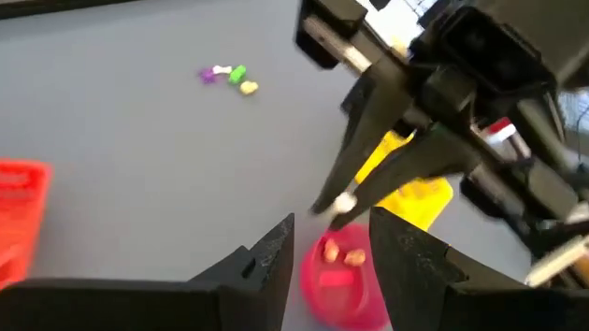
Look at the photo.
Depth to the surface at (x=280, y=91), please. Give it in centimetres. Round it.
46

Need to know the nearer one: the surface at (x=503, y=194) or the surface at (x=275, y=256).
surface at (x=275, y=256)

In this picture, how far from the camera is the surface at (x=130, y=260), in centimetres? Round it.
27

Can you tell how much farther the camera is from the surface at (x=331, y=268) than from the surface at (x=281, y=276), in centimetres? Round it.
29

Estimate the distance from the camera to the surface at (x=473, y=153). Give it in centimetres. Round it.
15

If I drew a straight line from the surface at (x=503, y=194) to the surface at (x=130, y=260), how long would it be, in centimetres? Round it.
30

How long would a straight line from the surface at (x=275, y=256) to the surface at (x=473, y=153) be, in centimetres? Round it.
13

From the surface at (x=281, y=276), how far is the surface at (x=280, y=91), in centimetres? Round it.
40

